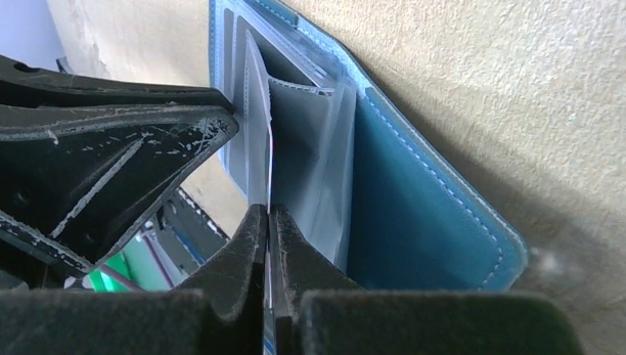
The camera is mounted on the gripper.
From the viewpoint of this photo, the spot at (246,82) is 16.5 centimeters away.
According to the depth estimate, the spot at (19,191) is 14.6 centimeters from the camera.
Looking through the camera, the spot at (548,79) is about 9.3 centimeters away.
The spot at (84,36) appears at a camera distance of 44.5 centimeters.
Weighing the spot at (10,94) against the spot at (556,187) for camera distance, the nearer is the spot at (556,187).
